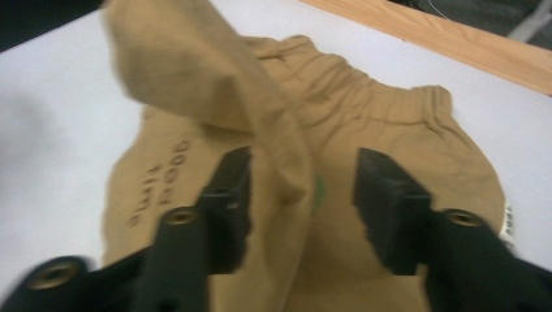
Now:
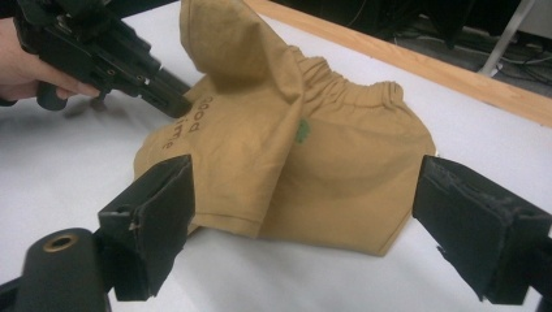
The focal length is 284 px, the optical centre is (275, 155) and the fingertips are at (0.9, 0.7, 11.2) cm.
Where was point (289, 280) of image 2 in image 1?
out of view
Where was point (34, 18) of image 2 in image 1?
out of view
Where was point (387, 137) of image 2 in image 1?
[433, 179]
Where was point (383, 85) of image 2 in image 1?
[424, 91]
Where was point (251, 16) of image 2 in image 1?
[220, 64]
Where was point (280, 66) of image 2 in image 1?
[275, 138]
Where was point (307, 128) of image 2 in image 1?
[322, 188]
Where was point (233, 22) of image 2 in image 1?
[194, 74]
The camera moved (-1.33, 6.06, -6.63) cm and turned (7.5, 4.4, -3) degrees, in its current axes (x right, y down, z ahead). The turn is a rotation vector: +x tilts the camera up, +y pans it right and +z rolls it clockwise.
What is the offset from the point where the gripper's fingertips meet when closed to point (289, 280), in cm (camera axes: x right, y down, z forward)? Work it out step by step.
Same point in image 1: out of view, so can't triangulate
Estimated depth ≈ 18.7 cm
Right of the camera = (x - centre x) × depth / focal length = (289 - 275) × 18.7 / 284 = 0.9 cm
Down from the camera = (y - centre y) × depth / focal length = (280 - 155) × 18.7 / 284 = 8.2 cm
Offset = (right, down, depth) - fingertips = (0.9, 8.2, 18.7) - (0.9, 0.7, 11.2) = (0.0, 7.5, 7.5) cm
Between the fingers? no
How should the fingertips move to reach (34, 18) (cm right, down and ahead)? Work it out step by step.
Same point in image 1: out of view, so can't triangulate
Estimated depth ≈ 20.2 cm
Right of the camera ≈ -17.3 cm
Down from the camera ≈ -9.8 cm
Offset = (right, down, depth) - fingertips = (-17.3, -9.8, 20.2) - (0.9, 0.7, 11.2) = (-18.2, -10.5, 9.0) cm
Between the fingers? no
